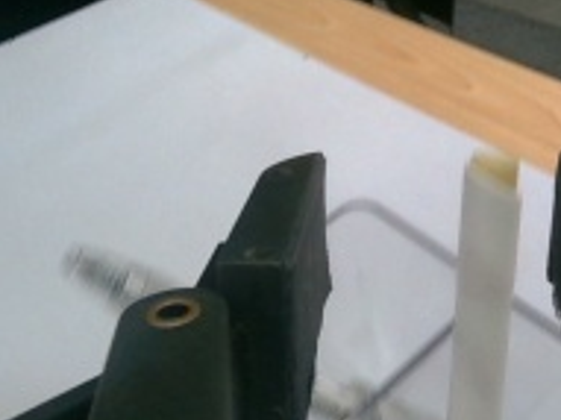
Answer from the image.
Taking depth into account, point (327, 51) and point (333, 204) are 18.1 centimetres apart.
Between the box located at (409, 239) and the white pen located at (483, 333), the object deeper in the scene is the box.
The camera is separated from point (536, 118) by 36.4 centimetres.
